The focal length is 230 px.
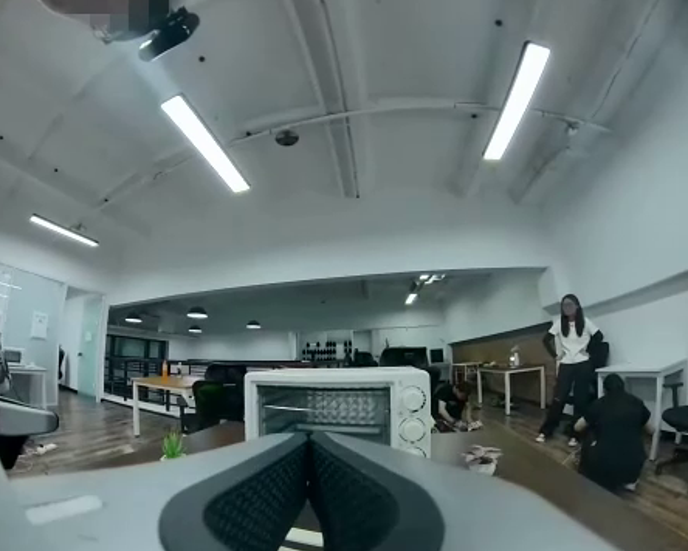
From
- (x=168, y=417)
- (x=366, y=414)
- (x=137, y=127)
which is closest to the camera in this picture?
(x=366, y=414)

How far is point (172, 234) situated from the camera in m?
3.66

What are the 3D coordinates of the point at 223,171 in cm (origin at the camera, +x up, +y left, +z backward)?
(104.3, 110.6, -202.5)

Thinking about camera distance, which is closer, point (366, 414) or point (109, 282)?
point (366, 414)

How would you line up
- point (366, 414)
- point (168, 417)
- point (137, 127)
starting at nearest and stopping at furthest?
point (366, 414) < point (137, 127) < point (168, 417)

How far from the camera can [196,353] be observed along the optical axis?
4214mm

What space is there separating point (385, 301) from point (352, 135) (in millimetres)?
3073

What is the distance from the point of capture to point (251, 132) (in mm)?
2463

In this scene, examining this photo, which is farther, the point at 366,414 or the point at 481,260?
the point at 481,260

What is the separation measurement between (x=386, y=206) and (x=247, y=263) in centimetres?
216.3

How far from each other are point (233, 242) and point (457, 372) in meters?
4.90

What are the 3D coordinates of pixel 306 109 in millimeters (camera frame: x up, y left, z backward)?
(1779, 344, -2274)

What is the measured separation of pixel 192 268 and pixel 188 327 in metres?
1.66

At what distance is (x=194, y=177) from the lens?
111.97 inches

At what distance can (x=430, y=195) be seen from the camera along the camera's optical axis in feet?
10.71

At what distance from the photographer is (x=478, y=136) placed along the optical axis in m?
2.38

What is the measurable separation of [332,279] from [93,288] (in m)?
5.02

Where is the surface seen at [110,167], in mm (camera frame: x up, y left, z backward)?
(1708, 3148, -2276)

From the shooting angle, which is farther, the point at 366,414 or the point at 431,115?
the point at 431,115

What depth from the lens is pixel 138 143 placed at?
2139 mm

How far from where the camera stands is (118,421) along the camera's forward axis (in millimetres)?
2126

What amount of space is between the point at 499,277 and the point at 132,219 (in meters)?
6.58

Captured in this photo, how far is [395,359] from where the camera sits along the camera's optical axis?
1.44m
